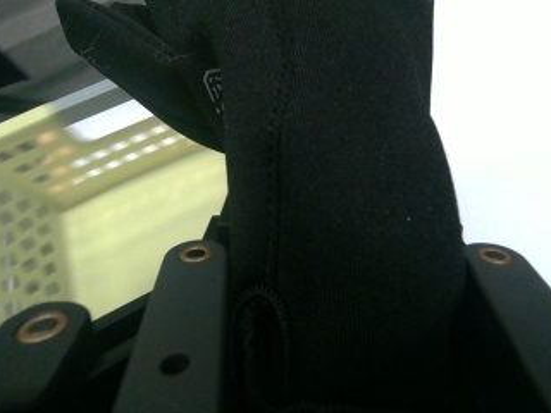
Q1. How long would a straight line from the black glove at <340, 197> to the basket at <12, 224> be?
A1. Best guess: 25.6 cm.

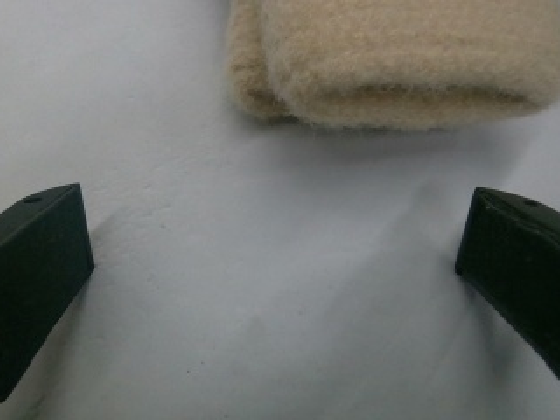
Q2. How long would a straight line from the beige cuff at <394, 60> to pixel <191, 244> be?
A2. Best guess: 6.4 cm.

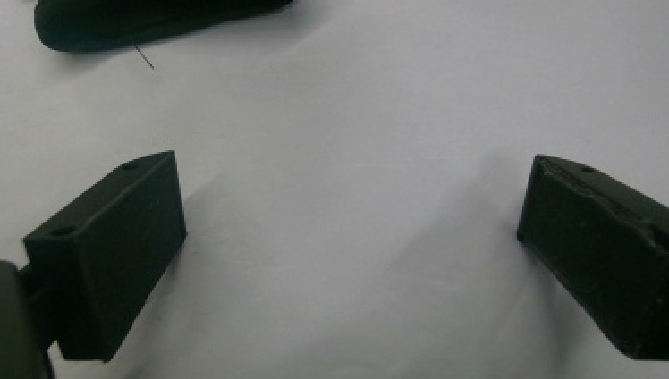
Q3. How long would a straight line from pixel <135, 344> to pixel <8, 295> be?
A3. Best guess: 4.1 cm.

